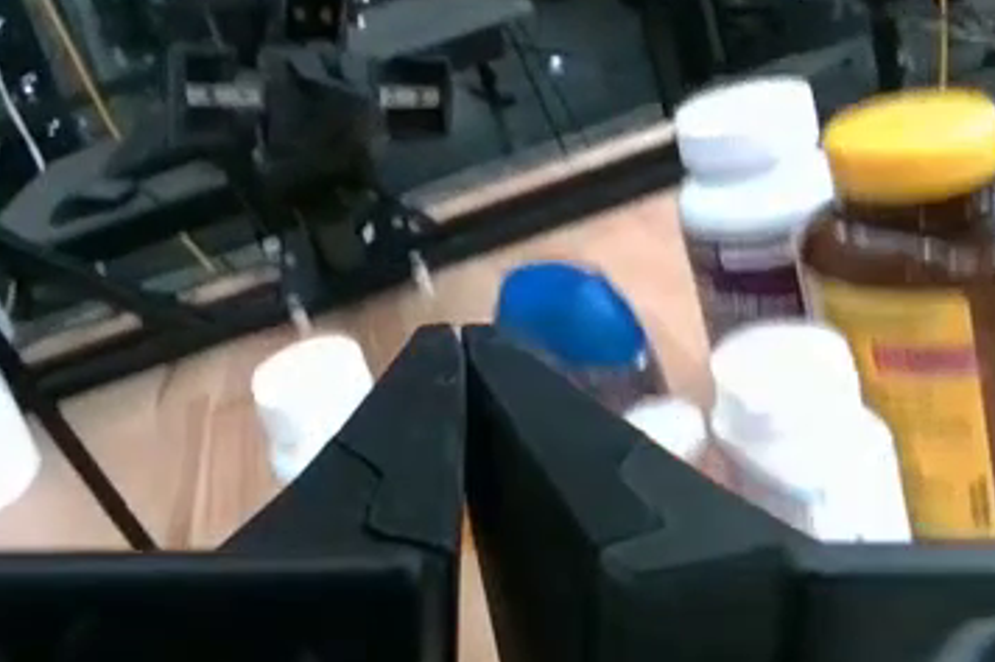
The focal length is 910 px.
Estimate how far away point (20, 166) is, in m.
3.63
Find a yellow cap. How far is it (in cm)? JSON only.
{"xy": [915, 143], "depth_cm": 24.6}
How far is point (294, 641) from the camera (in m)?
0.04
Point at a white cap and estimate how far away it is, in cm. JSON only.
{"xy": [314, 381], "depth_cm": 31.8}
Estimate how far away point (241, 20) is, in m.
0.58
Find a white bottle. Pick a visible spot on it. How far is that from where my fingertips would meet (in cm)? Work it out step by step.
Where the fingertips would meet: pixel (471, 361), depth ≈ 10.9 cm
White bottle: pixel (803, 442), depth ≈ 24.6 cm
Ahead = object depth − fingertip depth = 24.6 − 10.9 = 13.7 cm
Right of the fingertips ≈ 10.4 cm
Down from the fingertips ≈ 4.6 cm
Distance = √(ahead² + right² + down²) = √(13.7² + 10.4² + 4.6²) = 17.8 cm
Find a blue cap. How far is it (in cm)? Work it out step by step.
Pixel: (568, 317)
Opposite edges: (504, 280), (647, 351)
Apparent span = √((647 − 504)² + (351 − 280)²) = 160 px
Real span ≈ 6.0 cm
Distance = focal length × real span / apparent span = 910 × 6.0 / 160 = 34.1 cm
